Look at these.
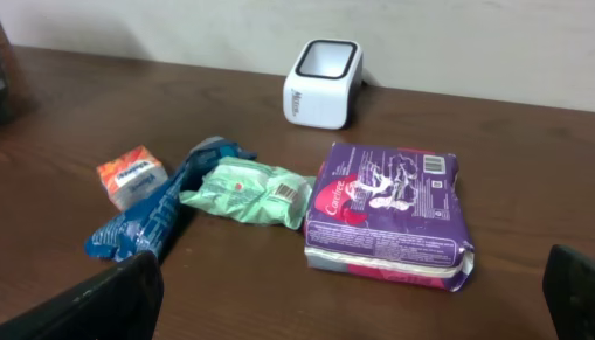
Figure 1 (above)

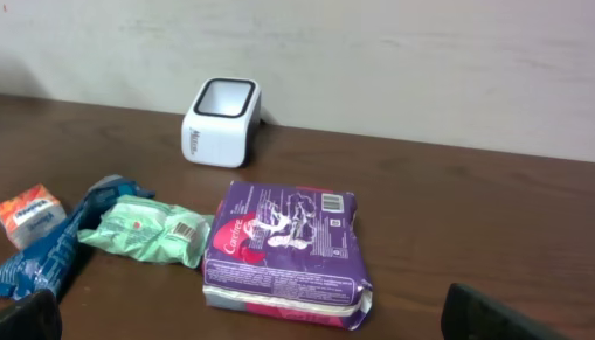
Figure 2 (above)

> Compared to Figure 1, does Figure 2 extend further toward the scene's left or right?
Right
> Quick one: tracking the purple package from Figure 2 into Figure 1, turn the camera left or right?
Right
